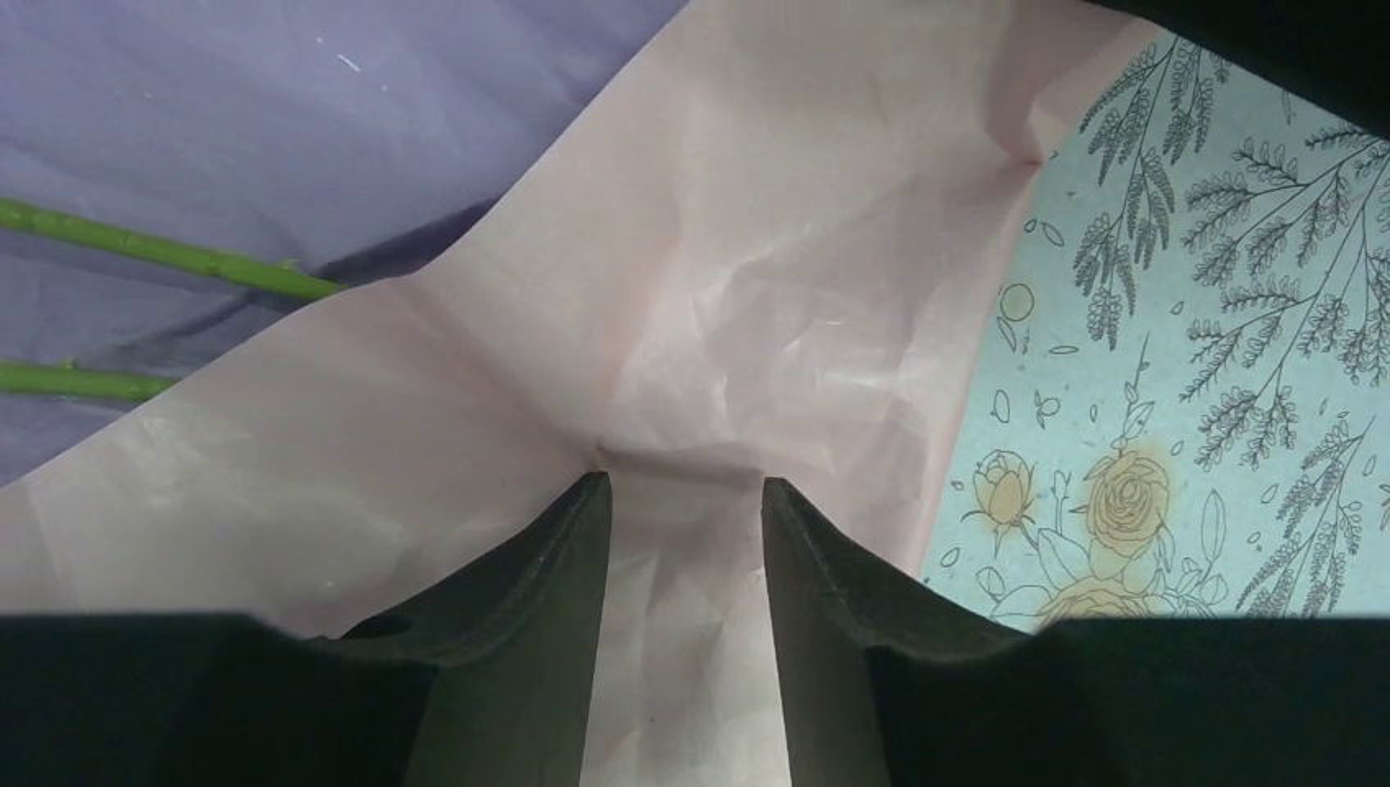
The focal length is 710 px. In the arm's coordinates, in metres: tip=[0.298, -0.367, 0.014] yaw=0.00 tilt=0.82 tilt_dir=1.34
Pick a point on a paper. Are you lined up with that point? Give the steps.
Paper: pixel (692, 327)
Where the gripper would land if lowered vertically: (683, 485)
Offset right in the image ~ 0.001 m
Offset up in the image ~ 0.034 m
Image right, in the arm's axes = (cos(yaw), sin(yaw)) = (cos(0.00), sin(0.00)) = (1.000, 0.000)
Image up, in the arm's axes = (-sin(yaw), cos(yaw)) = (0.000, 1.000)
Move = offset right * image right + offset up * image up = 0.001 * (1.000, 0.000) + 0.034 * (0.000, 1.000) = (0.001, 0.034) m
Goal = tip + move = (0.298, -0.367) + (0.001, 0.034) = (0.299, -0.333) m
Distance to move = sqrt(0.001**2 + 0.034**2) = 0.034 m
Lined up (within 0.02 m)? 0.034 >= 0.02, so no
